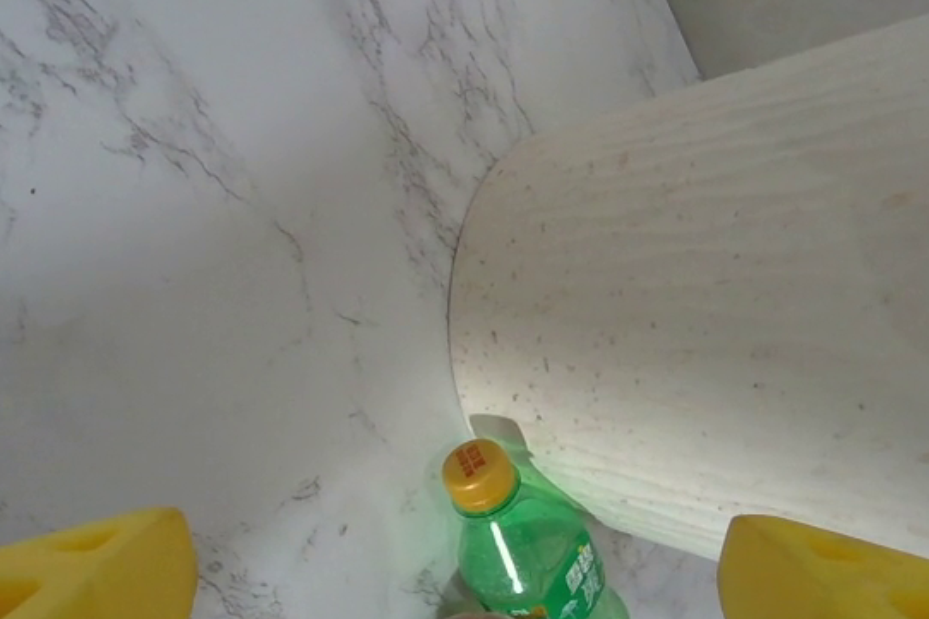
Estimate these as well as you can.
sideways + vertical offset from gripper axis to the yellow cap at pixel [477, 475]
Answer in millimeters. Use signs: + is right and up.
8, -118
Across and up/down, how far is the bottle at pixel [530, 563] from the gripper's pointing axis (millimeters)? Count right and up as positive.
32, -162
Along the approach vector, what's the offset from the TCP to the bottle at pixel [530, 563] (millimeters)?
142
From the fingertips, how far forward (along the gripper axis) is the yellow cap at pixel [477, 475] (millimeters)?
150
